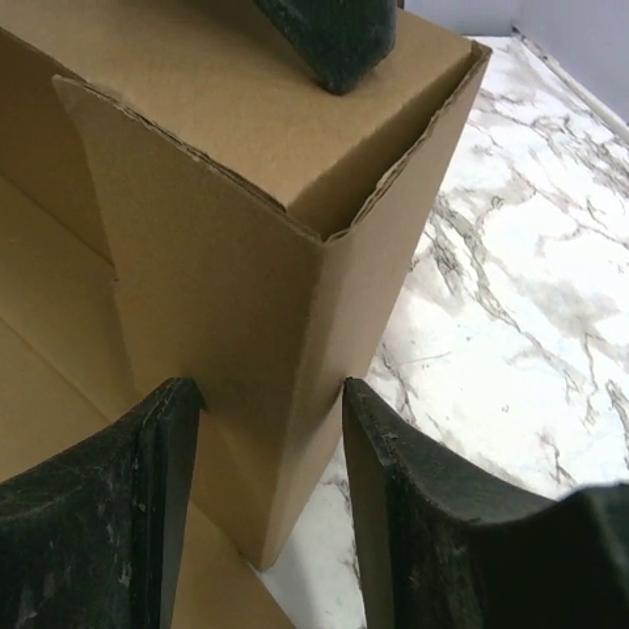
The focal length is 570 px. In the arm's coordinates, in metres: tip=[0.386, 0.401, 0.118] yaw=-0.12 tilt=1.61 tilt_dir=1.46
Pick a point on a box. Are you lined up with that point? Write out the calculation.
Box: pixel (171, 203)
Spot straight below the gripper: (267, 390)
Gap right in the picture ≈ -0.024 m
Gap up in the picture ≈ -0.006 m, ignoring height (the point only appears above the landing spot because of the viewpoint)
Picture right, in the arm's axes = (cos(yaw), sin(yaw)) = (cos(-0.12), sin(-0.12)) = (0.993, -0.120)
Picture up, in the arm's axes = (-sin(yaw), cos(yaw)) = (0.120, 0.993)
Move = gap right × picture right + gap up × picture up = -0.024 × (0.993, -0.120) + (-0.006) × (0.120, 0.993) = (-0.025, -0.003) m
New position = tip + move = (0.386, 0.401) + (-0.025, -0.003) = (0.361, 0.398) m
Length of the move = √((-0.025)² + (-0.003)²) = 0.025 m
Lined up (within 0.02 m)? 0.025 ≥ 0.02, so no
